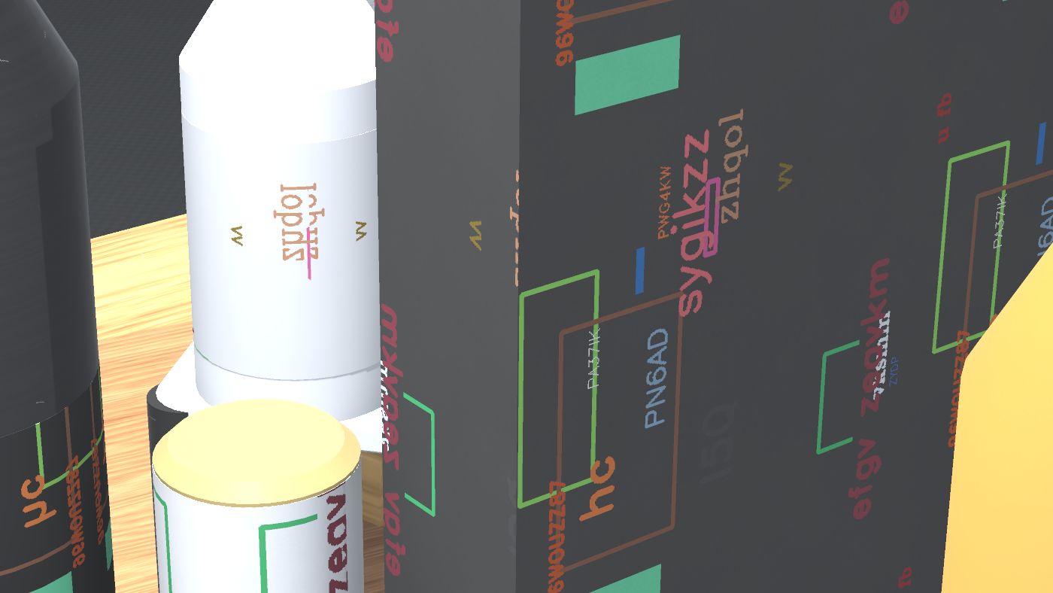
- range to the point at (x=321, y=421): 644 mm.
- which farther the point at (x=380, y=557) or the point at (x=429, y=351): The point at (x=380, y=557).
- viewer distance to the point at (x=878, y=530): 673 mm.
